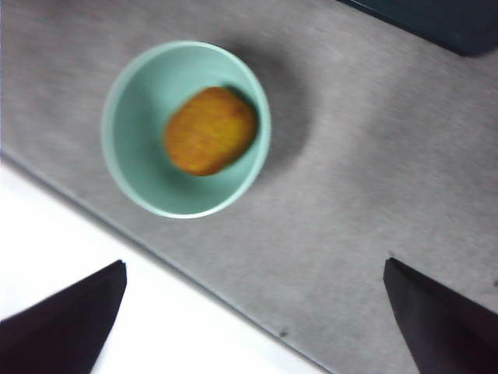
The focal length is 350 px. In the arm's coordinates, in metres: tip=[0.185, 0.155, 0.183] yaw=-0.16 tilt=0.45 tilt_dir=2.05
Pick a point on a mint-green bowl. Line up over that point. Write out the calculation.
Mint-green bowl: at (128, 167)
Where the gripper would land: (311, 221)
Gap right in the picture ≈ -0.129 m
Gap up in the picture ≈ 0.039 m
Picture right, in the arm's axes = (cos(yaw), sin(yaw)) = (cos(-0.16), sin(-0.16)) = (0.987, -0.159)
Picture up, in the arm's axes = (-sin(yaw), cos(yaw)) = (0.159, 0.987)
Move = gap right × picture right + gap up × picture up = -0.129 × (0.987, -0.159) + 0.039 × (0.159, 0.987) = (-0.121, 0.059) m
New position = tip + move = (0.185, 0.155) + (-0.121, 0.059) = (0.064, 0.214) m
Distance to move = √((-0.121)² + 0.059²) = 0.135 m
Already lined up (within 0.02 m)? 0.135 ≥ 0.02, so no
